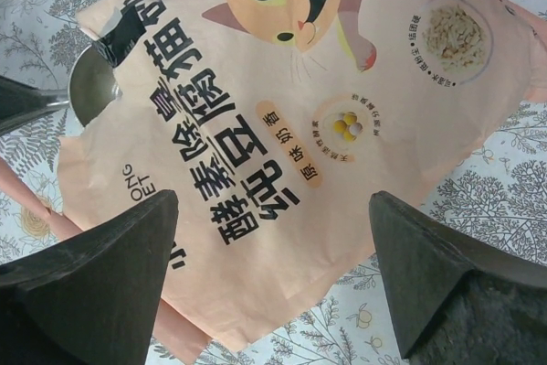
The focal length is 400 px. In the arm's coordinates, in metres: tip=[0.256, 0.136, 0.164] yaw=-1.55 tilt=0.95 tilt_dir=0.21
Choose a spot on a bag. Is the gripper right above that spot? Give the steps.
Bag: pixel (322, 109)
Spot straight below the gripper: (304, 190)
Offset right in the image ≈ 0.011 m
Offset up in the image ≈ 0.043 m
Image right, in the arm's axes = (cos(yaw), sin(yaw)) = (cos(-1.55), sin(-1.55)) = (0.021, -1.000)
Image up, in the arm's axes = (-sin(yaw), cos(yaw)) = (1.000, 0.021)
Move = offset right · image right + offset up · image up = 0.011 · (0.021, -1.000) + 0.043 · (1.000, 0.021) = (0.043, -0.010) m
Target = tip + move = (0.256, 0.136) + (0.043, -0.010) = (0.299, 0.126) m
Distance to move = √(0.043² + (-0.010)²) = 0.044 m
Lined up (within 0.02 m)? 0.044 ≥ 0.02, so no
